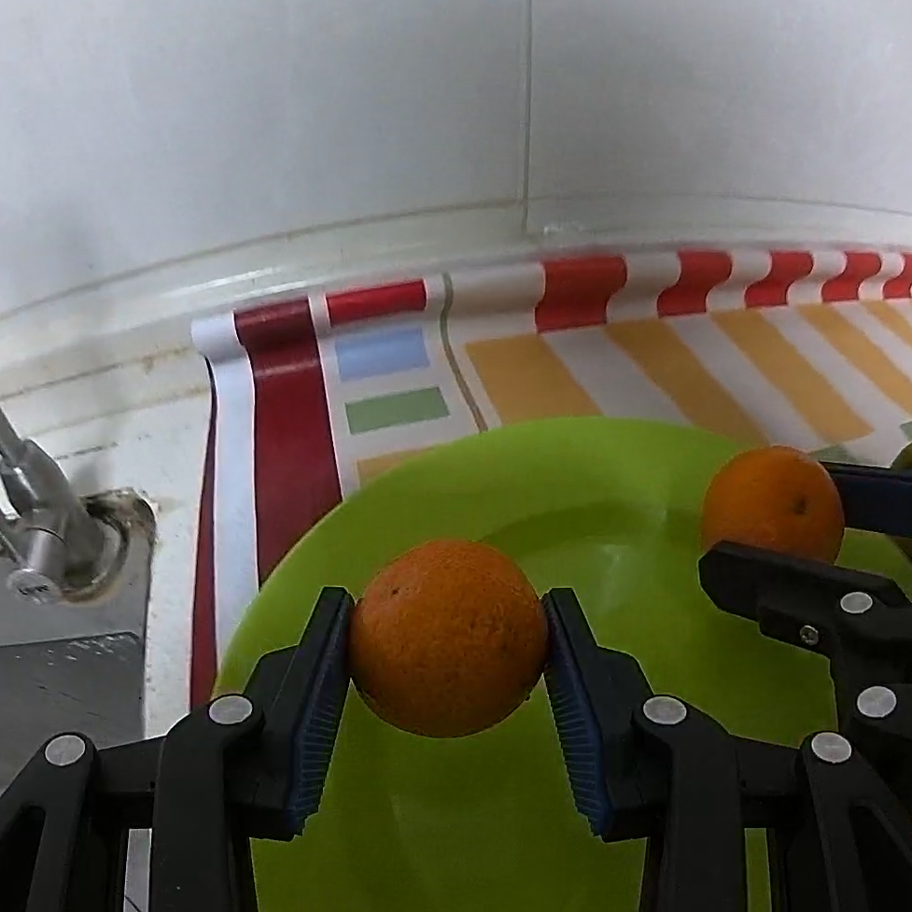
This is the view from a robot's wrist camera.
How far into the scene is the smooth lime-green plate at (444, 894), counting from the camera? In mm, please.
105 millimeters.
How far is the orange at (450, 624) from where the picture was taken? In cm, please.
9.8 centimeters.
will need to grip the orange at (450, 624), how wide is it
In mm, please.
37 millimeters.
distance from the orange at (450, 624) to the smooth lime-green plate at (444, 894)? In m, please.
0.072 meters.
